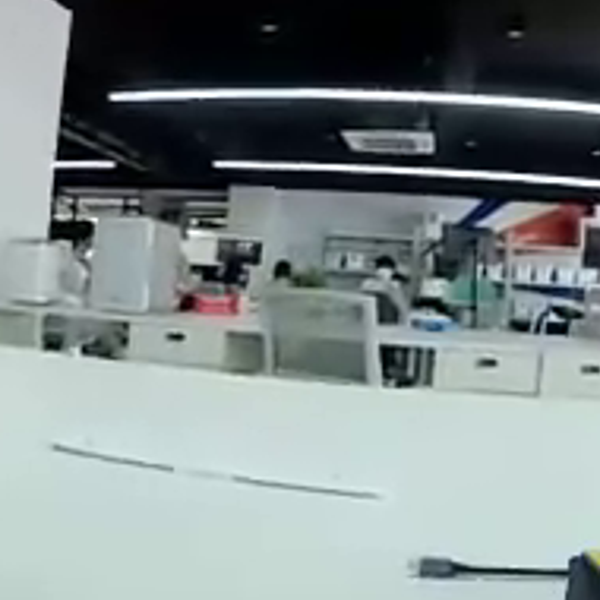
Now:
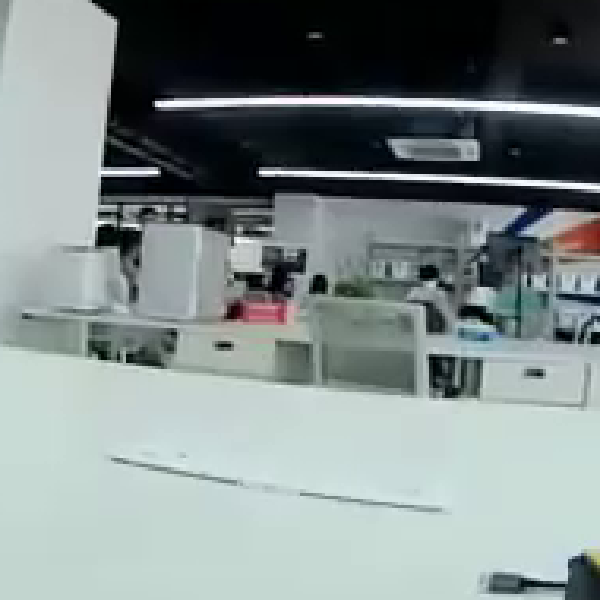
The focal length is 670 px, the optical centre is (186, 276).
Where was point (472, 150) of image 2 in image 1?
[427, 142]
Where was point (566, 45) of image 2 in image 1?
[522, 39]
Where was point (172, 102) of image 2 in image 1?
[126, 95]
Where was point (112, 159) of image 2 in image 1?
[65, 152]
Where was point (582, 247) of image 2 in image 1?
[538, 239]
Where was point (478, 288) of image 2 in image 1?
[433, 279]
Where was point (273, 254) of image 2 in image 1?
[227, 246]
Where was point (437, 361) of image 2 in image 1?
[389, 351]
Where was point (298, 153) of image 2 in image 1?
[252, 145]
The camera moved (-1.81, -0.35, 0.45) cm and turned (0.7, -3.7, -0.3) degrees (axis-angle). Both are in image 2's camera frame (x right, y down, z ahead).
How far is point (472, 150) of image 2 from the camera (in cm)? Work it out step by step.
Same point in image 1: (427, 142)
Lens distortion: too large to triangulate
Estimated depth: about 490.5 cm
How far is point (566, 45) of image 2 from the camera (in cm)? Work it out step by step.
Same point in image 1: (522, 39)
Lens distortion: too large to triangulate
Estimated depth: about 365.3 cm
